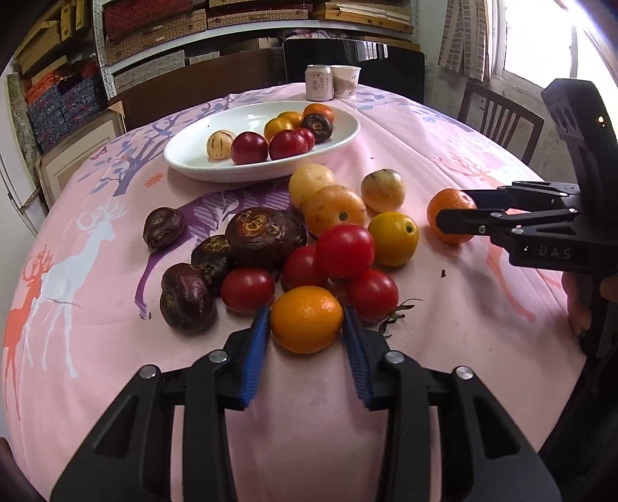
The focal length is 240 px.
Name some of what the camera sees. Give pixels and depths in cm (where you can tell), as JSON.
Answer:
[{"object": "small orange fruit", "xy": [306, 319], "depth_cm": 10.6}, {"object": "wooden chair", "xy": [498, 120]}]

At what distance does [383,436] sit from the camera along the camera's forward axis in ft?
0.29

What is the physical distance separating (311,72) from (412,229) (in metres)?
0.48

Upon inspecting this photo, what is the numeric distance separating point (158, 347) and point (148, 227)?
10.5 cm

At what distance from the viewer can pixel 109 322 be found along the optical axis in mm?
130

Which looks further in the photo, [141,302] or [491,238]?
[141,302]

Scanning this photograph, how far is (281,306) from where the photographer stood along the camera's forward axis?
11.0cm

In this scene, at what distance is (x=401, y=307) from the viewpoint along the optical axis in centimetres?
13.7

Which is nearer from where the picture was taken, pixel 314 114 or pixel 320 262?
pixel 320 262

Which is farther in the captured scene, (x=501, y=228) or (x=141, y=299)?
(x=141, y=299)

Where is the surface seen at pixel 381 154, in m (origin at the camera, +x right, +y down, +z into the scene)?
(0.097, -0.127, 0.273)

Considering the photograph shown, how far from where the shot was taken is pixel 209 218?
0.20 meters

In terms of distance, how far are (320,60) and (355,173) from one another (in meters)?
2.75

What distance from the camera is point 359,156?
268mm

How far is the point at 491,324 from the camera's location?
11.8 cm

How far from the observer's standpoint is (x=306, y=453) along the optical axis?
0.09 m

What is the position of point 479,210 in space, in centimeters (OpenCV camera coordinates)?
(11.5, -2.9, 12.4)

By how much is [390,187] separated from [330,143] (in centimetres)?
14.1
